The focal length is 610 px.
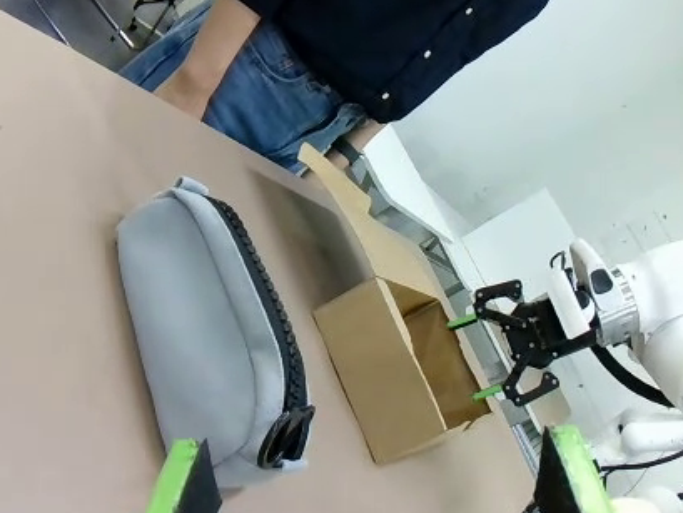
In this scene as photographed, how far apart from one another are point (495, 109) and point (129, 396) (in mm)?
2908

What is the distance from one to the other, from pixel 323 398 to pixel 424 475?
8.00 inches

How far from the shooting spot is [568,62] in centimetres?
278.9

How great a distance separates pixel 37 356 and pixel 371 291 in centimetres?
38.5

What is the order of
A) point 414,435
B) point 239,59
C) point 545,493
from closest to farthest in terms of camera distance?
point 545,493 < point 414,435 < point 239,59

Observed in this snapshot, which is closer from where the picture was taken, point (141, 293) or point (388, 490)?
point (141, 293)

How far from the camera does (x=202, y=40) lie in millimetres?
778

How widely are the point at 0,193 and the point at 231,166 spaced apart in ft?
1.19

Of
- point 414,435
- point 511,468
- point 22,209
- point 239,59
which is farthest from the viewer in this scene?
point 511,468

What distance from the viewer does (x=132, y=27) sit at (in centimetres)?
244.6

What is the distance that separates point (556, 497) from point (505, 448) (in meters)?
1.04

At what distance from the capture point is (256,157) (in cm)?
77.6

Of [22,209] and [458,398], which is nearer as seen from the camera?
[22,209]

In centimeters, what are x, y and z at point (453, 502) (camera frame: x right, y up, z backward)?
(14.5, -31.5, -72.8)

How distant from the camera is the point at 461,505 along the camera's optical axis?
2.428 feet

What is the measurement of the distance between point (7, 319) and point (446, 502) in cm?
58.1

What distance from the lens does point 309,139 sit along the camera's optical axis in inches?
37.69

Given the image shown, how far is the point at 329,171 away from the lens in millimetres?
779

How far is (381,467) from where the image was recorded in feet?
2.00

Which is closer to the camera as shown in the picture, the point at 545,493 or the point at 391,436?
the point at 545,493

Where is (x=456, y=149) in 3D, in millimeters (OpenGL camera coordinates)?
(630, 584, -3241)

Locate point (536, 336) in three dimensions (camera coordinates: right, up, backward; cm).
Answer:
(22.5, -9.2, -66.9)

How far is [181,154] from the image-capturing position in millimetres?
599
